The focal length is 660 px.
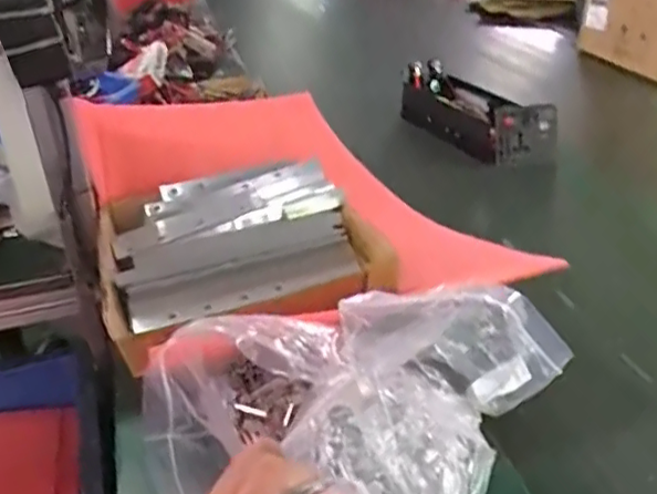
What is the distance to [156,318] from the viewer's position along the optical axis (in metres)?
0.55

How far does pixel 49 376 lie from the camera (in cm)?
85.0

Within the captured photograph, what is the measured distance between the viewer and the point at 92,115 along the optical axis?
672 mm

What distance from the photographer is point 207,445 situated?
43.8cm

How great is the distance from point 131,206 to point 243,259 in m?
0.22

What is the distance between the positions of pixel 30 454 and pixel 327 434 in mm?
490

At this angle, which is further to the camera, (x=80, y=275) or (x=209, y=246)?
(x=80, y=275)

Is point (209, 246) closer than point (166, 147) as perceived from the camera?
Yes

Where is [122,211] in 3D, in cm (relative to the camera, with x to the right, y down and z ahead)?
(-23.6, -4.1, 75.9)

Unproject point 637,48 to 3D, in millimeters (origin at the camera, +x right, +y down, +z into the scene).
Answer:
(536, -344, 1144)

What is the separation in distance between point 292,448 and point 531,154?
2.233ft

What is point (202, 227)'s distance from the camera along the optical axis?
669 mm

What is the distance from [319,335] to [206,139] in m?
0.49

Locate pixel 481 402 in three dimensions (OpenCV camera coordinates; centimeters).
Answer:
(10.3, 10.5, 44.6)

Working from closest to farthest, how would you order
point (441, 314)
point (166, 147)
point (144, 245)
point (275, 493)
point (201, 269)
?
point (275, 493) < point (441, 314) < point (201, 269) < point (144, 245) < point (166, 147)

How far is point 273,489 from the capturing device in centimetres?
31.5

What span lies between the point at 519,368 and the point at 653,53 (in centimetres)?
89.4

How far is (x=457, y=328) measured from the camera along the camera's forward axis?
427 millimetres

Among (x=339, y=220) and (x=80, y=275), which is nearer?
(x=339, y=220)

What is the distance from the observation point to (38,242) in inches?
31.09

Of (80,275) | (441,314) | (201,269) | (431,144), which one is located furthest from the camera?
(431,144)

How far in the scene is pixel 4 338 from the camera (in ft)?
2.61

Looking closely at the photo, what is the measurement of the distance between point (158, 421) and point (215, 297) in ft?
0.52
